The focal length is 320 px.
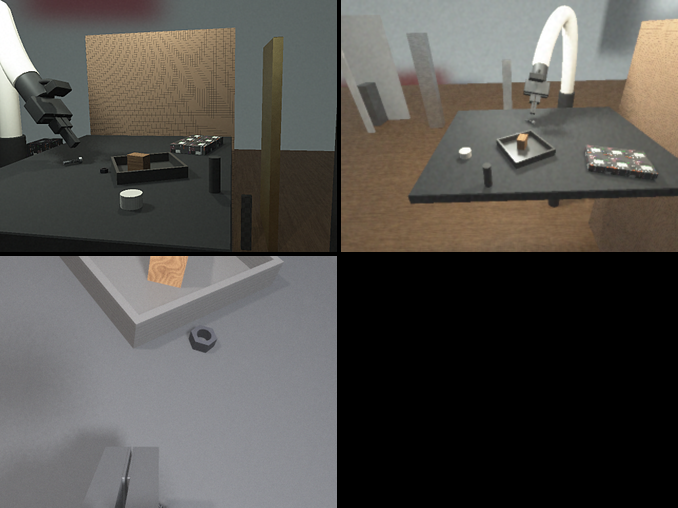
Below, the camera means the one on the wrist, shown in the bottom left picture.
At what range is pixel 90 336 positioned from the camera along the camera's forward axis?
21.3 centimetres

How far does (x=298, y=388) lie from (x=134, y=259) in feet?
0.519

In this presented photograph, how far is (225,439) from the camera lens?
0.188m

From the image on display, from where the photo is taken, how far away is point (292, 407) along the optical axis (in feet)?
0.683

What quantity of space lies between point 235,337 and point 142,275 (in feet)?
0.284

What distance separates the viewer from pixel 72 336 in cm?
21.1

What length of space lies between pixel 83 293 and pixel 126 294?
0.031m

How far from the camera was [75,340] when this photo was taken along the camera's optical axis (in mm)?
210

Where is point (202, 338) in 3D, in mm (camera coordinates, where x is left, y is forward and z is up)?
(-24, 228, 31)

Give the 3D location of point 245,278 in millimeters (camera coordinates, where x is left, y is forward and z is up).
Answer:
(-56, 235, 75)

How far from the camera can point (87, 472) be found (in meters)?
0.166

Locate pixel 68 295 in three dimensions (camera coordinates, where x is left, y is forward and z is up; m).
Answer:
(0.071, 0.230, 0.062)

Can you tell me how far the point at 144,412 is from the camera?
18.9 cm

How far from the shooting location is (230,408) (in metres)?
0.200

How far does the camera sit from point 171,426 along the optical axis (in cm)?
18.7
